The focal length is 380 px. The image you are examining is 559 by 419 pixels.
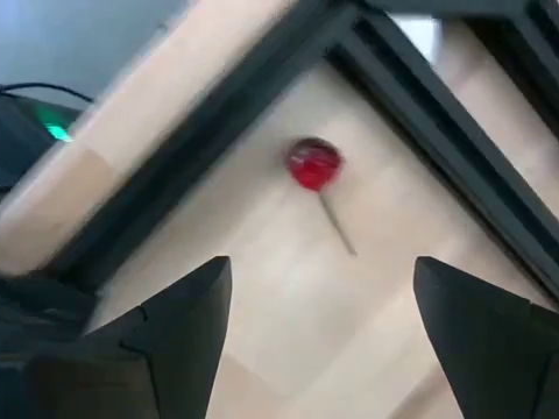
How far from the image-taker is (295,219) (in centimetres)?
15.6

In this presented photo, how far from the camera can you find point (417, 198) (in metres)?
0.163

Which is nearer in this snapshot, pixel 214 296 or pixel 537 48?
pixel 214 296

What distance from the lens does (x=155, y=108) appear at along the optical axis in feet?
0.446

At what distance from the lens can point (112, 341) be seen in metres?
0.062

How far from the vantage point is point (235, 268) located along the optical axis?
15.6cm

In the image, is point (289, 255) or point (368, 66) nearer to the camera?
point (368, 66)

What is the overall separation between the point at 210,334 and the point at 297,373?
3.77 inches

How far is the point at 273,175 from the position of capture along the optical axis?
0.152 meters

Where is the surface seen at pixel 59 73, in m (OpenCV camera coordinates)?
(-0.467, -0.289, 0.826)

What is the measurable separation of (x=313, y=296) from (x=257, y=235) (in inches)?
1.43

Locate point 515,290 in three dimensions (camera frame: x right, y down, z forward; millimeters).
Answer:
(114, 39, 178)

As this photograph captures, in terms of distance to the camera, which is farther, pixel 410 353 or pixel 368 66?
pixel 410 353

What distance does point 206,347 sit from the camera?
0.083 meters

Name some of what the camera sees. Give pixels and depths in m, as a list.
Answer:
- single red cherry (313, 165): 0.141 m
- black frame rail (474, 151): 0.143 m

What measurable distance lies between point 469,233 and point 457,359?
0.325 ft

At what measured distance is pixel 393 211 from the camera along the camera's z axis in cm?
16.2
